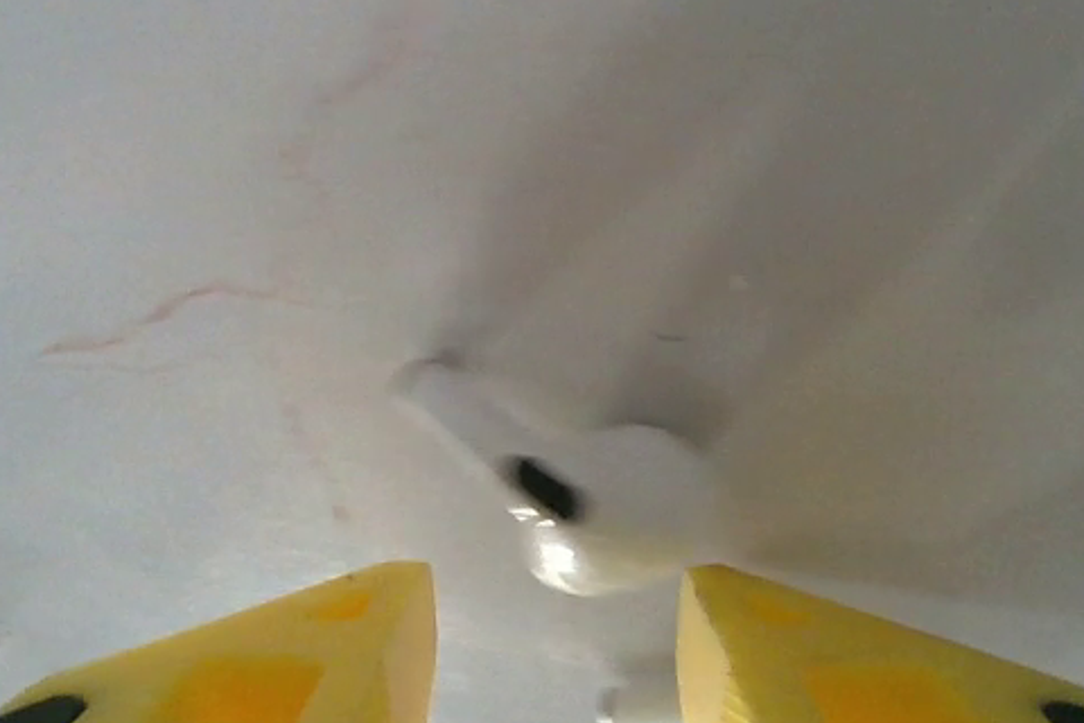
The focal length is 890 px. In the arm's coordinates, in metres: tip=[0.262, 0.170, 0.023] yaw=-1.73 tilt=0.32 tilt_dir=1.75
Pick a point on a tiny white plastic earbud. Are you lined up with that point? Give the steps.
Tiny white plastic earbud: at (590, 495)
Going straight down, the gripper lands at: (573, 561)
Offset right in the image ≈ 0.001 m
Offset up in the image ≈ 0.010 m
Image right, in the arm's axes = (cos(yaw), sin(yaw)) = (cos(-1.73), sin(-1.73)) = (-0.159, -0.987)
Image up, in the arm's axes = (-sin(yaw), cos(yaw)) = (0.987, -0.159)
Move = offset right · image right + offset up · image up = 0.001 · (-0.159, -0.987) + 0.010 · (0.987, -0.159) = (0.010, -0.003) m
New position = tip + move = (0.262, 0.170) + (0.010, -0.003) = (0.272, 0.167) m
Distance to move = √(0.010² + (-0.003)²) = 0.010 m
Lined up (within 0.02 m)? 0.010 < 0.02, so yes
